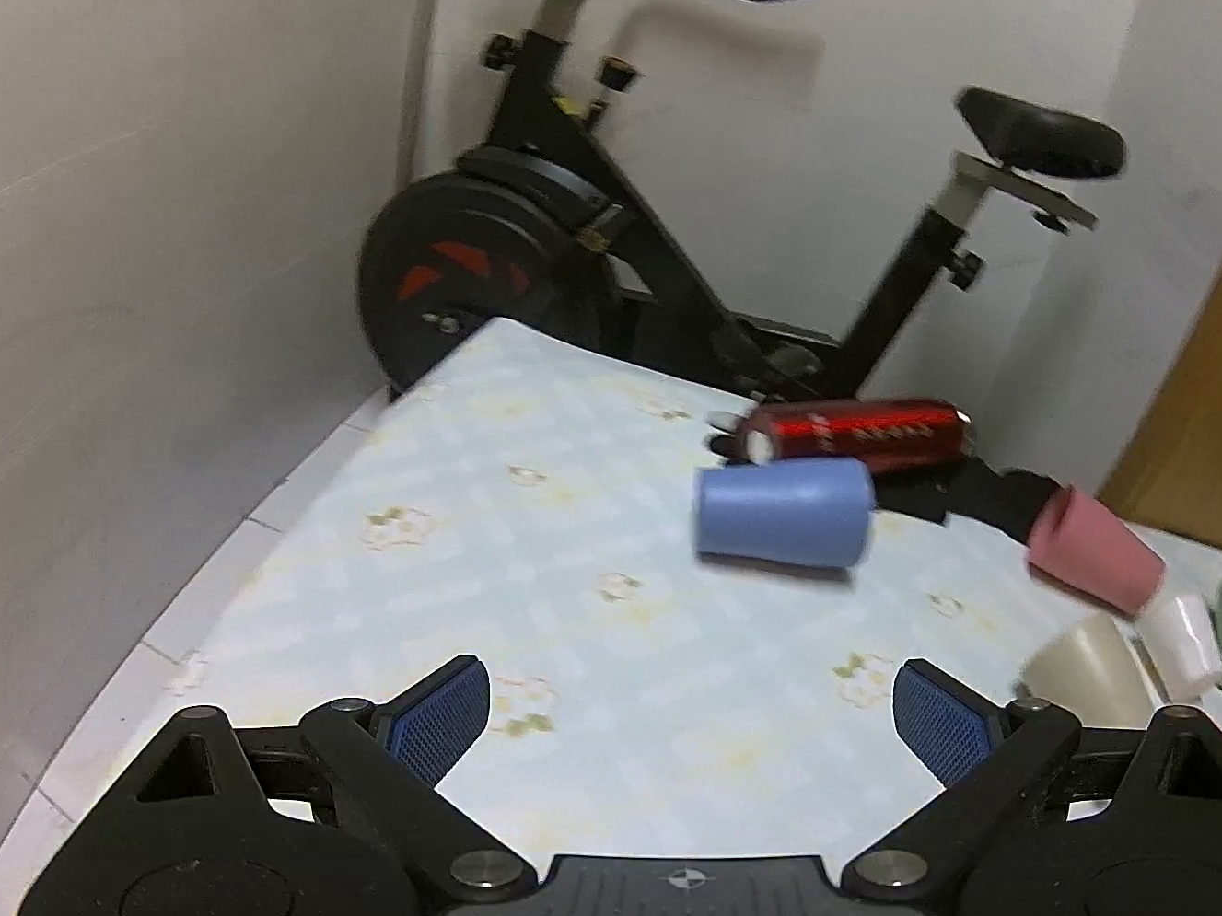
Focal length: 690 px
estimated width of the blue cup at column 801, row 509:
6 centimeters
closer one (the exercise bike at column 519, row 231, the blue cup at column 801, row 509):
the blue cup
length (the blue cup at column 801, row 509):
11 centimeters
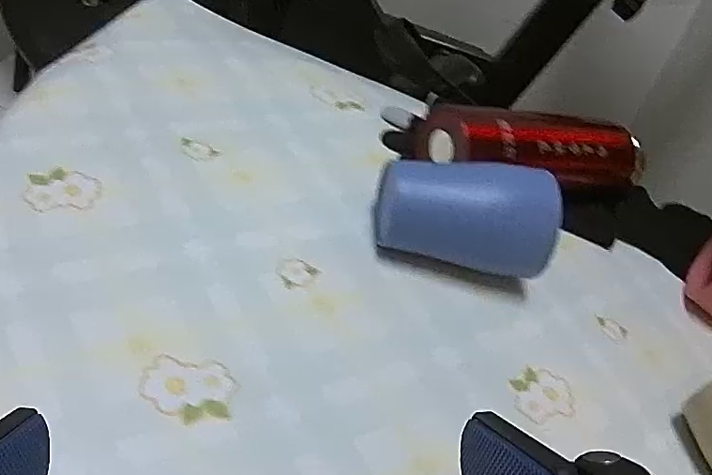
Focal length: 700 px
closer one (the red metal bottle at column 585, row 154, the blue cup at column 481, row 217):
the blue cup
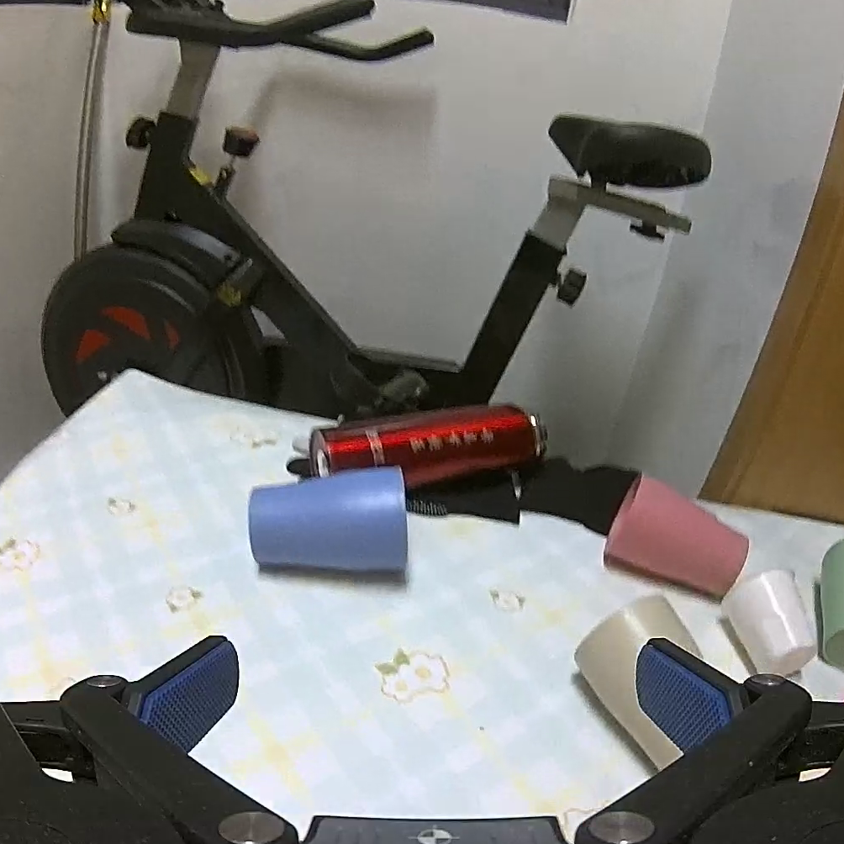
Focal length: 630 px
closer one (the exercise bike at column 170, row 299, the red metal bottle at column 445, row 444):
the red metal bottle
